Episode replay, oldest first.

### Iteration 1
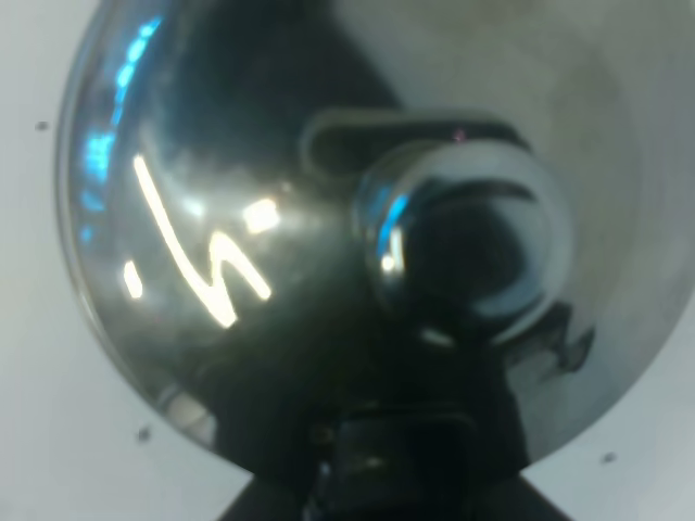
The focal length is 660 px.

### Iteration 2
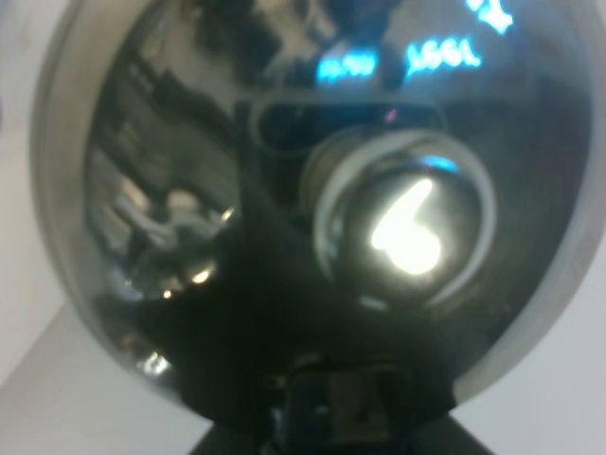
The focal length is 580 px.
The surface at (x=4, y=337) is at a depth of 14 inches.
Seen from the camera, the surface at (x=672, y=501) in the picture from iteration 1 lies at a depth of 12 inches.
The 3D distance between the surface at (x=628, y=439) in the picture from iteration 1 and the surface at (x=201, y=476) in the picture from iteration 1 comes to 7 inches.
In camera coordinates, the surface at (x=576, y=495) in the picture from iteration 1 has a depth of 11 inches.
